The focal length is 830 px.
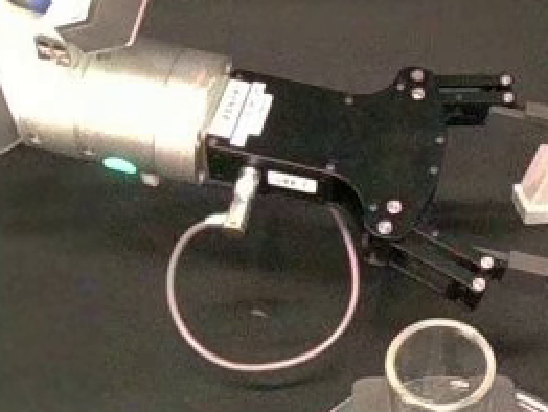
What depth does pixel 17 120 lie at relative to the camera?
0.351 meters

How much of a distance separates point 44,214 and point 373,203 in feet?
0.768

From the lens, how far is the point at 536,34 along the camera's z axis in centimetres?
68.4

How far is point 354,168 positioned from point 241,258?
140mm

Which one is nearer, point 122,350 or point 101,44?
point 101,44

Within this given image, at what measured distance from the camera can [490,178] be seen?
1.720 ft

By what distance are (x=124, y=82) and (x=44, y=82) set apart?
0.102 ft

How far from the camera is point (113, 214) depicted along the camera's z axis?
1.608 feet

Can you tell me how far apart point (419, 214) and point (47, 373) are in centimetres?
19.4

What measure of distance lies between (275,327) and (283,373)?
29 millimetres

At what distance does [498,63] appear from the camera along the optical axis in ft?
2.116

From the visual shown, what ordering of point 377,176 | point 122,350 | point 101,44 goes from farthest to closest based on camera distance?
1. point 122,350
2. point 377,176
3. point 101,44

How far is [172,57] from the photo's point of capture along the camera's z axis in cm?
34.8

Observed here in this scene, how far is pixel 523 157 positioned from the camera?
0.538m

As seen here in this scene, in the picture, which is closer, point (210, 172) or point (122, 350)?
point (210, 172)

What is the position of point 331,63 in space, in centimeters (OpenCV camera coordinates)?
(4.6, -11.3, 64.5)

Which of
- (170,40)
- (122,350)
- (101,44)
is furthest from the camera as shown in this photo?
(170,40)

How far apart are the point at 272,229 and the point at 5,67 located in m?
0.187

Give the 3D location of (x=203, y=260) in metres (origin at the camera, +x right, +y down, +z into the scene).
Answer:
(-0.037, 0.029, 0.460)

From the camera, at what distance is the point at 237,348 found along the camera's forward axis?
0.414 m

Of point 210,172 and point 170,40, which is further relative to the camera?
point 170,40

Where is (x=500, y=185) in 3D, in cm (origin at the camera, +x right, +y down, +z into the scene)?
(14.6, -1.3, 51.8)

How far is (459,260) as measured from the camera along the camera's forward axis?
12.86 inches
